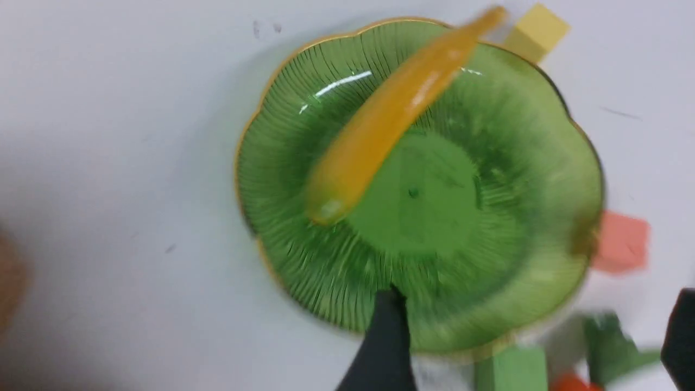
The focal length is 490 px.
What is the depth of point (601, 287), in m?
0.36
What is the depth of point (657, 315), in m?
0.10
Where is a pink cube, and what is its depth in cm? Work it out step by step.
Location: (621, 256)
Edge pixels: (617, 274), (630, 217)
Size in pixels = sqrt((630 - 617)^2 + (274 - 217)^2) = 58 px
Real size: about 4.1 cm
Depth = focal length * real size / size in pixels = 490 * 4.1 / 58 = 34.6 cm
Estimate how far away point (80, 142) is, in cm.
34.4
